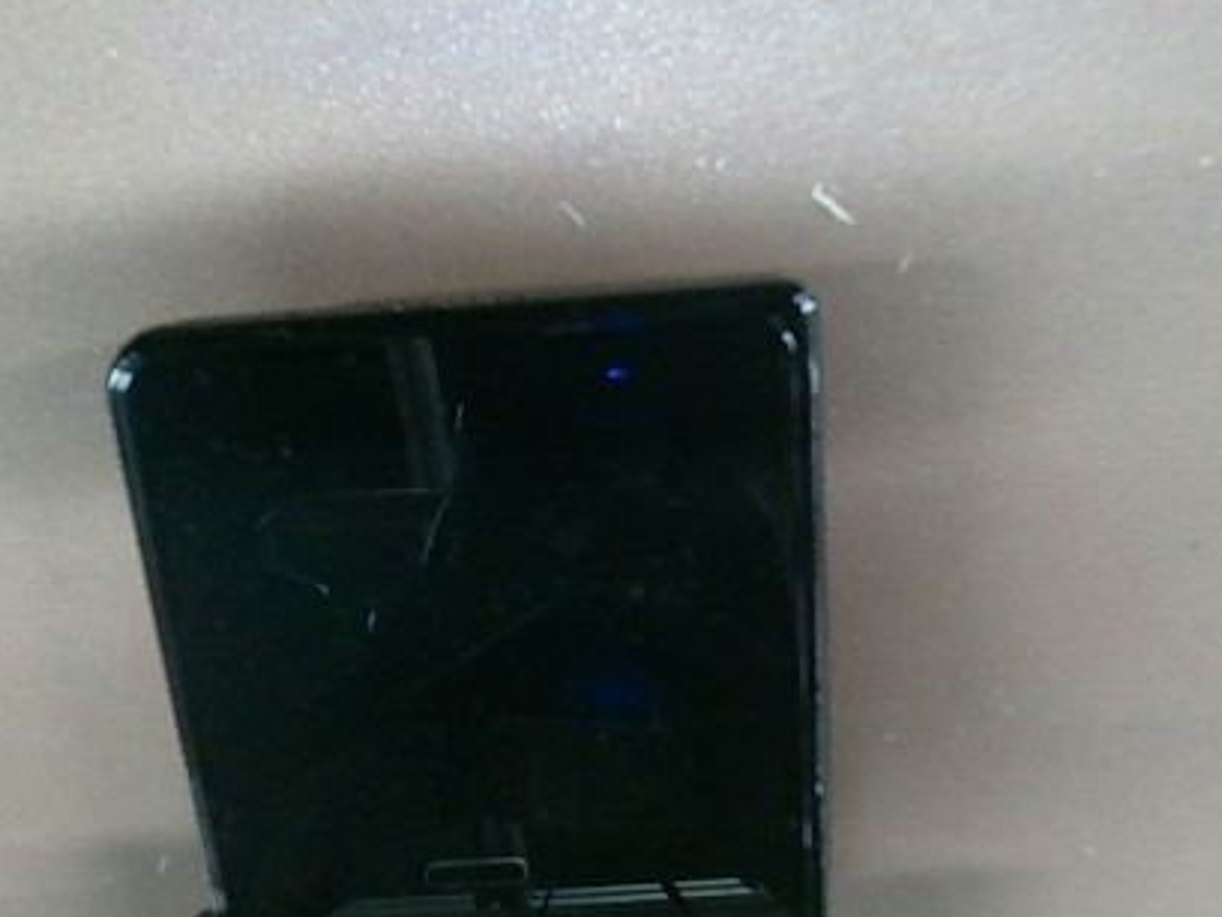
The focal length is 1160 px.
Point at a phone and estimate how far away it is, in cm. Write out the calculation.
Location: (483, 558)
Edge pixels: (195, 793), (817, 766)
Apparent span = √((817 - 195)² + (793 - 766)²) = 623 px
Physical span ≈ 6.6 cm
Depth = focal length · physical span / apparent span = 1160 · 6.6 / 623 = 12.3 cm
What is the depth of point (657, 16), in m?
0.123
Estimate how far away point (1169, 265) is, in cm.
13.1
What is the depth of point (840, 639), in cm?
14.5
